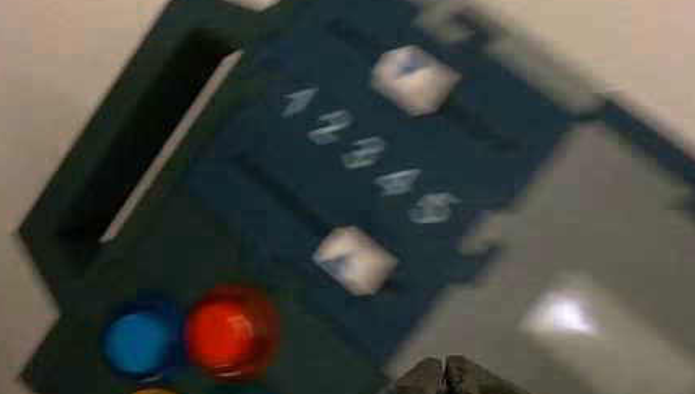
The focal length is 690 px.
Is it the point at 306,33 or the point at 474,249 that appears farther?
the point at 306,33

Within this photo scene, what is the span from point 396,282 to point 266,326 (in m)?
0.047

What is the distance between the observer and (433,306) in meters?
0.212

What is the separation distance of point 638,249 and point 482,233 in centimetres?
4.6

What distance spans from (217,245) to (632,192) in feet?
0.446

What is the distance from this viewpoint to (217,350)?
0.742 feet

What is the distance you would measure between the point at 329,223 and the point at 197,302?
55mm

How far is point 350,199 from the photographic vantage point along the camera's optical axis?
0.740 feet

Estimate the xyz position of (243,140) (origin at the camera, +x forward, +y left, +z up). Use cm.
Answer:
(24.3, 3.5, 1.9)

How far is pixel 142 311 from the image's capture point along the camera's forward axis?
0.242 meters

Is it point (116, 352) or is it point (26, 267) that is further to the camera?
point (26, 267)

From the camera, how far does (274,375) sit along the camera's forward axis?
22.8cm

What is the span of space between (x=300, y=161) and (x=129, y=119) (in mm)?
72

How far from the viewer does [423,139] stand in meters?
0.219

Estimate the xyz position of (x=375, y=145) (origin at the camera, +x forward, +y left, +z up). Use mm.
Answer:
(225, -9, 16)

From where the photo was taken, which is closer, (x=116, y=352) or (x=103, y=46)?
(x=116, y=352)

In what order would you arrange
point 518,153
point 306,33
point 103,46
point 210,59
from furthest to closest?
point 103,46 > point 210,59 > point 306,33 > point 518,153

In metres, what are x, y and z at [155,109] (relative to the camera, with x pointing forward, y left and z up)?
(0.268, 0.070, 0.032)

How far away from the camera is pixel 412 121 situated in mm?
221

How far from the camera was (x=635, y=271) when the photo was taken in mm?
192

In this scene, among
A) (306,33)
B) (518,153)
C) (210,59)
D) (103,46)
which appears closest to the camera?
(518,153)

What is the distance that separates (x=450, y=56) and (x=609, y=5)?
10.9 centimetres

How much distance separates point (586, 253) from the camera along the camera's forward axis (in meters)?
0.198
